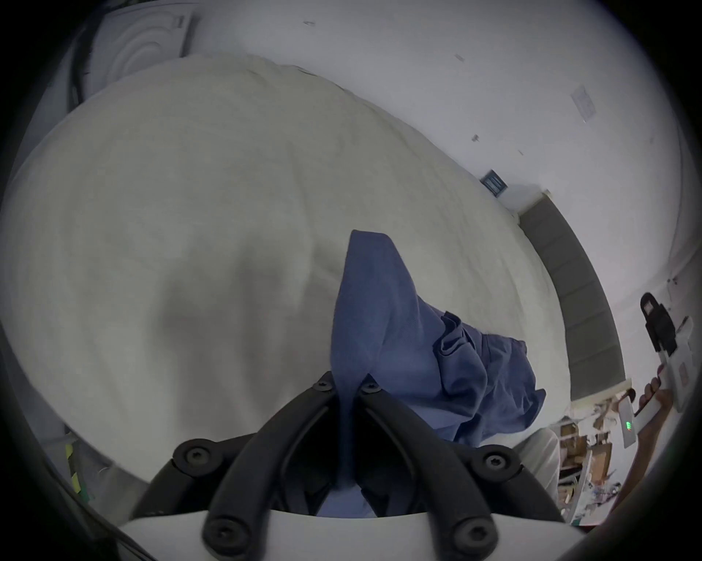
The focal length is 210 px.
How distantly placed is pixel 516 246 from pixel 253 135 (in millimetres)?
897

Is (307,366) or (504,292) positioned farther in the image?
(504,292)

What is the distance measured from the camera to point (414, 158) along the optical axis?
472 mm

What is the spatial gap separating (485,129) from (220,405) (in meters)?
1.324

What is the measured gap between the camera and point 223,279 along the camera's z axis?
139mm

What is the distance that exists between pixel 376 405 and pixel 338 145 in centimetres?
36.3

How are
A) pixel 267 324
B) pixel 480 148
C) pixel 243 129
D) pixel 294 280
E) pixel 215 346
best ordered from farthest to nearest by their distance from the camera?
pixel 480 148 → pixel 243 129 → pixel 294 280 → pixel 267 324 → pixel 215 346

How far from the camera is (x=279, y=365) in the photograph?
0.441 ft

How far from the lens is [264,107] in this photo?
10.43 inches

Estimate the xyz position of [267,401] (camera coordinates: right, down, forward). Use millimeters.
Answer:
(-57, 81, 119)

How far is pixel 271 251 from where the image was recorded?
16.8cm

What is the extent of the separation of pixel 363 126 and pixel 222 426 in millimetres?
584

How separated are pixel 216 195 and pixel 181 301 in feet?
0.351

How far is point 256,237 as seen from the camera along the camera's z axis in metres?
0.166

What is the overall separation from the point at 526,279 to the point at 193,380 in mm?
833

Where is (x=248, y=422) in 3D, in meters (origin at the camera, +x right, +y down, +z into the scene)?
(-0.068, 0.093, 0.106)

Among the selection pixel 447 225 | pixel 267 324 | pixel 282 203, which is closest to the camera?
pixel 267 324

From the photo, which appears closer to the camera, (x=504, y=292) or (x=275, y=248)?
(x=275, y=248)

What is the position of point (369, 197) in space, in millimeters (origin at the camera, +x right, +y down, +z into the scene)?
(25, -117, 272)

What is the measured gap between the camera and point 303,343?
15.0 cm

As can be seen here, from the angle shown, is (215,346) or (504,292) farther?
(504,292)

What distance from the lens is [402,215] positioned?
0.963 feet

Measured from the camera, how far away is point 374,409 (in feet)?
0.233
